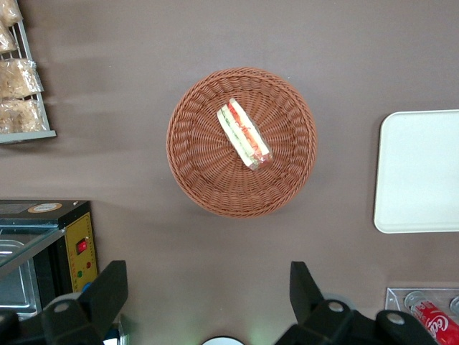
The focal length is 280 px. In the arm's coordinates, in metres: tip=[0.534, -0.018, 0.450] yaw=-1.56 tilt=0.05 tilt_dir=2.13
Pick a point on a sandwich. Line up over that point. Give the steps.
Sandwich: at (245, 135)
Spot straight below the gripper: (233, 161)
Gap right in the picture ≈ 0.025 m
Gap up in the picture ≈ 0.058 m
Picture right, in the arm's axes = (cos(yaw), sin(yaw)) = (cos(-1.56), sin(-1.56)) = (0.011, -1.000)
Picture up, in the arm's axes = (-sin(yaw), cos(yaw)) = (1.000, 0.011)
Move = gap right × picture right + gap up × picture up = 0.025 × (0.011, -1.000) + 0.058 × (1.000, 0.011) = (0.058, -0.024) m
Target = tip + move = (0.534, -0.018) + (0.058, -0.024) = (0.592, -0.042) m
Distance to move = √(0.058² + (-0.024)²) = 0.063 m
Lined up to begin with (within 0.02 m)? 0.063 ≥ 0.02, so no
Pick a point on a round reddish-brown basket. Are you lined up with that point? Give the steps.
Round reddish-brown basket: at (188, 169)
Spot straight below the gripper: (233, 161)
Gap right in the picture ≈ -0.095 m
Gap up in the picture ≈ -0.015 m
Picture right, in the arm's axes = (cos(yaw), sin(yaw)) = (cos(-1.56), sin(-1.56)) = (0.011, -1.000)
Picture up, in the arm's axes = (-sin(yaw), cos(yaw)) = (1.000, 0.011)
Move = gap right × picture right + gap up × picture up = -0.095 × (0.011, -1.000) + (-0.015) × (1.000, 0.011) = (-0.016, 0.095) m
Target = tip + move = (0.534, -0.018) + (-0.016, 0.095) = (0.518, 0.077) m
Distance to move = √((-0.016)² + 0.095²) = 0.096 m
Lined up (within 0.02 m)? 0.096 ≥ 0.02, so no
